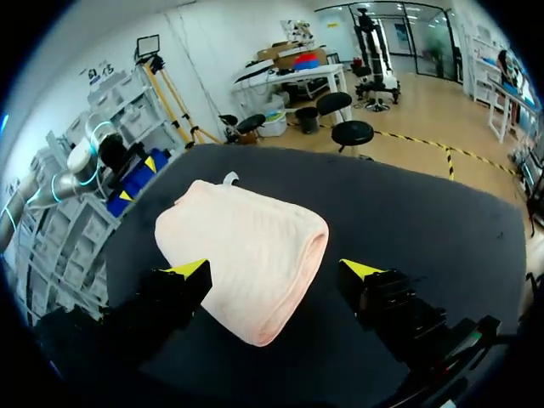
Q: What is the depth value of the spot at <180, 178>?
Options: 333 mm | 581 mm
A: 581 mm
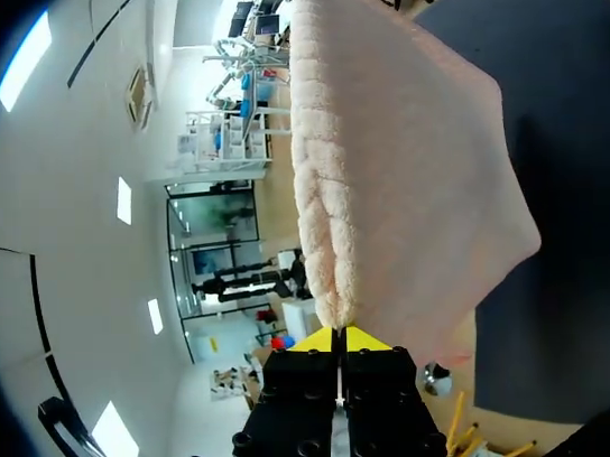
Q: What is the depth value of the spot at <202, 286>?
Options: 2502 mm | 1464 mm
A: 2502 mm
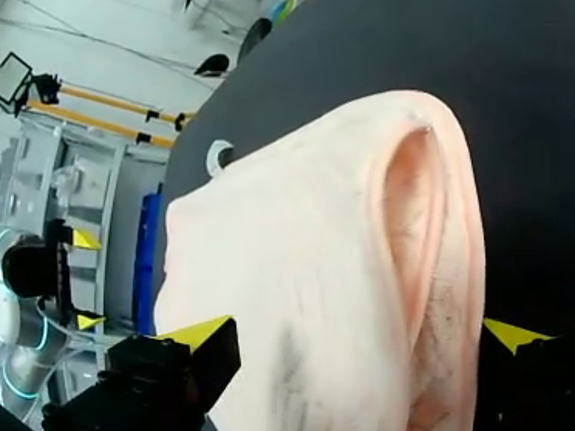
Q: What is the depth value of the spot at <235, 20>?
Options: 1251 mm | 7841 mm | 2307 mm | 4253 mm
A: 2307 mm
